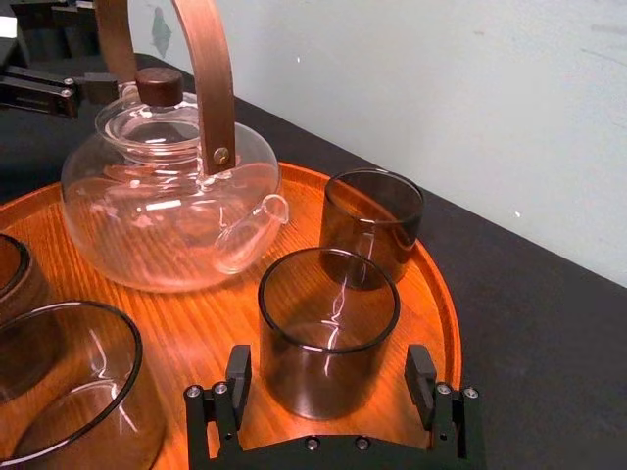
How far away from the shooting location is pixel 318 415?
190 mm

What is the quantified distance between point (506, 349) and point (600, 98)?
0.193 meters

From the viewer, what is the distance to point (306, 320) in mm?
229

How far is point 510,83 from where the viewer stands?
31.1cm

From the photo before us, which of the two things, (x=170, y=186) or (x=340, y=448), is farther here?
(x=170, y=186)

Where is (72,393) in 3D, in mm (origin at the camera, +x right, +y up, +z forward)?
(-123, -77, 193)

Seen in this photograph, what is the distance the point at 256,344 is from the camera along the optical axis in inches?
8.93

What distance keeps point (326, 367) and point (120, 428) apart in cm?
8.0

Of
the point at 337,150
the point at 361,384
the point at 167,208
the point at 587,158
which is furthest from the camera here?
the point at 337,150

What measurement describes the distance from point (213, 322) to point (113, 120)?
0.135 m

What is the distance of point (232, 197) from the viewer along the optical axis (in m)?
0.223

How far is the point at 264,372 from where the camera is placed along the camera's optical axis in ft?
0.656

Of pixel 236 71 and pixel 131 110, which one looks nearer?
pixel 131 110

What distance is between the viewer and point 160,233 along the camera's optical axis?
21.6cm

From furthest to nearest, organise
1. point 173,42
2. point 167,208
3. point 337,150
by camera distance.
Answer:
point 173,42, point 337,150, point 167,208

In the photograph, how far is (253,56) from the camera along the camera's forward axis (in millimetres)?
522

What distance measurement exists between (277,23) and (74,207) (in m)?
0.358

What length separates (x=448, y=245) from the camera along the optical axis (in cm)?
32.6

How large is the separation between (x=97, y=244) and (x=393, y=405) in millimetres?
190

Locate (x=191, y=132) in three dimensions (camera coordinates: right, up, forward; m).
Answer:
(-0.072, 0.063, 0.222)

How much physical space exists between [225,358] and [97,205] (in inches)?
4.49

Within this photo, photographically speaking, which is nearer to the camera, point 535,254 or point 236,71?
point 535,254

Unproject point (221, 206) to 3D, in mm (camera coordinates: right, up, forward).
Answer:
(-53, 20, 220)
